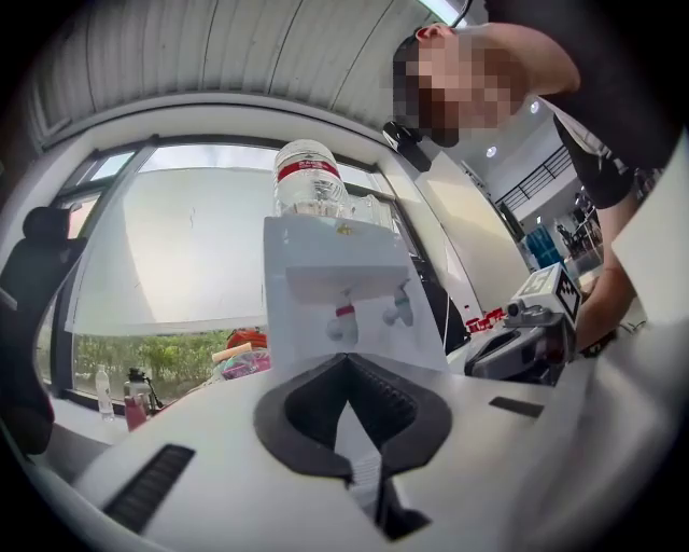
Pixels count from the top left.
Prompt: Say whether the spot at (483, 247) is located less than 500 millimetres from the camera that shot this.
Response: No

Prompt: Along the viewing direction, how far away is the spot at (430, 265)? Use millimeters.
Response: Around 1359 millimetres

Prompt: between the spot at (287, 206) and the spot at (364, 146) which is further from camera
Response: The spot at (364, 146)

Prompt: Please estimate how far the spot at (315, 297) lies from the spot at (416, 253). Use millimeters.
Response: Around 1400 millimetres

